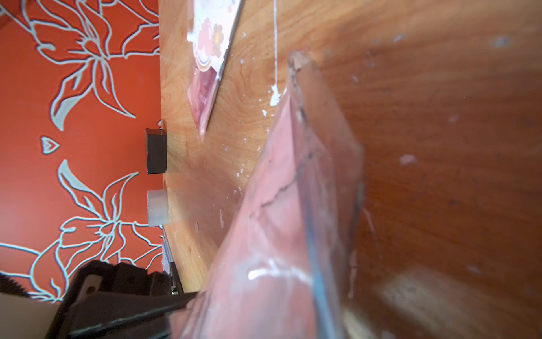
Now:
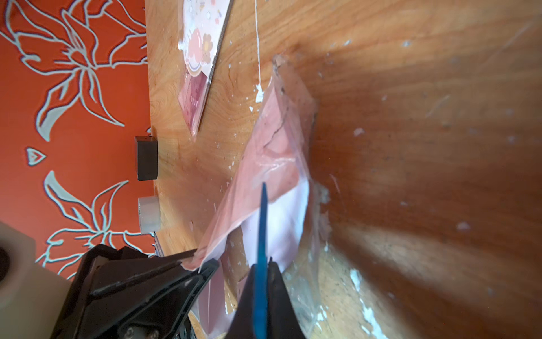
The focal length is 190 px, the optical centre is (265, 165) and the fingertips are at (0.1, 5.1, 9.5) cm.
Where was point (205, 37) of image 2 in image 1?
[216, 28]
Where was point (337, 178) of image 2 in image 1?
[371, 214]
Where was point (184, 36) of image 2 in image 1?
[194, 27]
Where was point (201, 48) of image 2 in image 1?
[211, 40]
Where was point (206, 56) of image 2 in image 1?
[217, 49]
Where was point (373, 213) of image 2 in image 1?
[422, 270]
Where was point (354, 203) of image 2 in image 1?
[394, 251]
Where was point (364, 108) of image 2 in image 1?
[418, 128]
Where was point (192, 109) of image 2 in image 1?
[200, 106]
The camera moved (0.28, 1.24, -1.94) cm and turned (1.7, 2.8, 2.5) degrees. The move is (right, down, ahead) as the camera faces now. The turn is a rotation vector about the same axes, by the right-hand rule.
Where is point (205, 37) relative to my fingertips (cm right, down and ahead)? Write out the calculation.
Match in image 1: (216, 28)
Lens distortion: small
With the camera's turn undone = (216, 28) rotated by (-1.7, -2.8, -2.5) degrees = (201, 37)
Disparity in x = 201 - 205 = -4 px, too small to triangulate
Depth ≈ 19.2 cm
Right of the camera ≈ -6.0 cm
Down from the camera ≈ -12.0 cm
Offset = (right, down, depth) - fingertips = (-6.0, -12.0, 19.2) - (0.1, 5.1, 9.5) = (-6.1, -17.1, 9.7) cm
Between the fingers? no
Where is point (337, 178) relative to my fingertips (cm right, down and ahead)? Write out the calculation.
Match in image 1: (371, 214)
Lens distortion: small
With the camera's turn undone = (371, 214) rotated by (-1.7, -2.8, -2.5) degrees = (362, 214)
Disparity in y = 214 - 178 = 36 px
Pixels from centre = 214 - 165 = 49 px
Depth = (focal length × move down - pixels from centre × move ahead) / disparity = (190 × 1.24 - 49 × (-1.94)) / 36 = (235.6 - (-95.06)) / 36 = 330.66 / 36 = 9.2 cm
Right of the camera = (x - centre x) × depth / focal length = (337 - 265) × 9.2 / 190 = 3.5 cm
Down from the camera = (y - centre y) × depth / focal length = (178 - 165) × 9.2 / 190 = 0.6 cm
Offset = (right, down, depth) - fingertips = (3.5, 0.6, 9.2) - (0.1, 5.1, 9.5) = (3.4, -4.5, -0.3) cm
Between the fingers? no
